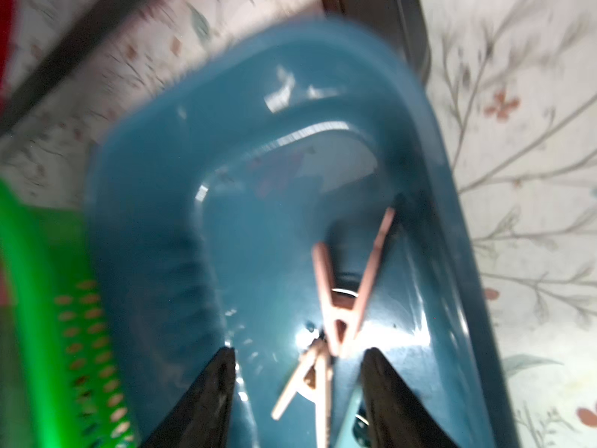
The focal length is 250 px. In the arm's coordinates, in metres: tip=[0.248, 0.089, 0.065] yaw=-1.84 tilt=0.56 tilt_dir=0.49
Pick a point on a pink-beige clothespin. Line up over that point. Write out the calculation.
Pink-beige clothespin: at (341, 306)
Spot straight below the gripper: (331, 320)
Gap right in the picture ≈ 0.004 m
Gap up in the picture ≈ 0.006 m
Picture right, in the arm's axes = (cos(yaw), sin(yaw)) = (cos(-1.84), sin(-1.84)) = (-0.266, -0.964)
Picture up, in the arm's axes = (-sin(yaw), cos(yaw)) = (0.964, -0.266)
Move = gap right × picture right + gap up × picture up = 0.004 × (-0.266, -0.964) + 0.006 × (0.964, -0.266) = (0.005, -0.005) m
Goal = tip + move = (0.248, 0.089) + (0.005, -0.005) = (0.253, 0.084) m
Distance to move = √(0.005² + (-0.005)²) = 0.007 m
Lined up before the move (within 0.02 m)? 0.007 < 0.02, so yes
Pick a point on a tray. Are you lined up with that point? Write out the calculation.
Tray: at (155, 183)
Spot straight below the gripper: (331, 320)
Gap right in the picture ≈ -0.104 m
Gap up in the picture ≈ 0.065 m
Picture right, in the arm's axes = (cos(yaw), sin(yaw)) = (cos(-1.84), sin(-1.84)) = (-0.266, -0.964)
Picture up, in the arm's axes = (-sin(yaw), cos(yaw)) = (0.964, -0.266)
Move = gap right × picture right + gap up × picture up = -0.104 × (-0.266, -0.964) + 0.065 × (0.964, -0.266) = (0.090, 0.083) m
Goal = tip + move = (0.248, 0.089) + (0.090, 0.083) = (0.338, 0.172) m
Distance to move = √(0.090² + 0.083²) = 0.122 m
Lined up (within 0.02 m)? 0.122 ≥ 0.02, so no
